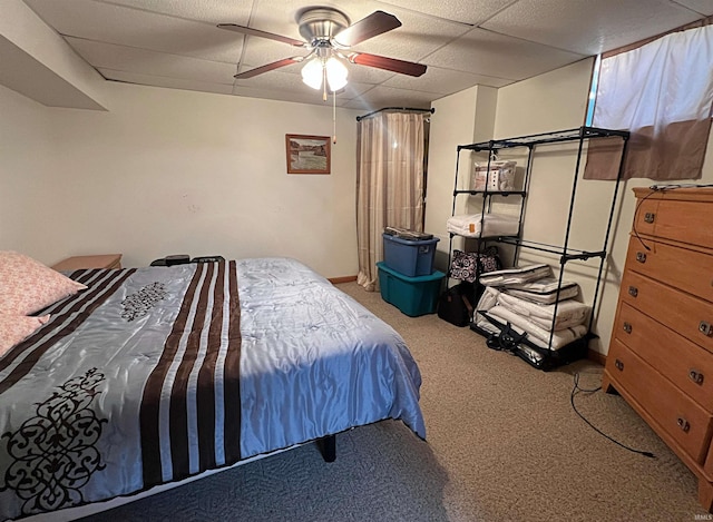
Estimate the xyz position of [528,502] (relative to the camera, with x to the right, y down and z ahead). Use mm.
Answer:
(730, 1025, 1384)

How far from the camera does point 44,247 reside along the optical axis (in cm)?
285

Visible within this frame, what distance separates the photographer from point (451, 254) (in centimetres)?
345

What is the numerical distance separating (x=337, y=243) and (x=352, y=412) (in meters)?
3.03

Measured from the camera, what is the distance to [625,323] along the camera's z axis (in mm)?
1896

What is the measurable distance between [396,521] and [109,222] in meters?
3.56

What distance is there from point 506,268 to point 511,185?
2.64 ft

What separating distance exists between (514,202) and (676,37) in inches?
57.2

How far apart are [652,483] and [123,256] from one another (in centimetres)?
431

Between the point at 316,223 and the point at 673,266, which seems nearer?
the point at 673,266

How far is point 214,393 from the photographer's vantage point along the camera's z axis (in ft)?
3.70

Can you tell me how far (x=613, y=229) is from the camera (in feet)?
7.57

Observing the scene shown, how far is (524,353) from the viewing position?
8.20 feet

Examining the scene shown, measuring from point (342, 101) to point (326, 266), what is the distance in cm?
197

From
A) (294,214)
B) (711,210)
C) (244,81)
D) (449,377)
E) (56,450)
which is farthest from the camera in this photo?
(294,214)

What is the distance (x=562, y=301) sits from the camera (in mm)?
2518

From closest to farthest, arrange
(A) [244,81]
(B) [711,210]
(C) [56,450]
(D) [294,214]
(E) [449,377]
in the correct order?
(C) [56,450]
(B) [711,210]
(E) [449,377]
(A) [244,81]
(D) [294,214]

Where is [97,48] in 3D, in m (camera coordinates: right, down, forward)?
(-1.82, -1.49, 2.29)

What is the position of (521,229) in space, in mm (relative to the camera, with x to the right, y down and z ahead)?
(1537, -290, 3031)

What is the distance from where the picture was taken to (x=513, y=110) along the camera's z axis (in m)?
3.00

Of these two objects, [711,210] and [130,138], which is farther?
[130,138]

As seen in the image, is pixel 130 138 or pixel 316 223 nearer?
pixel 130 138

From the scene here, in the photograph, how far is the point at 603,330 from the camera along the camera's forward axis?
2.42 metres
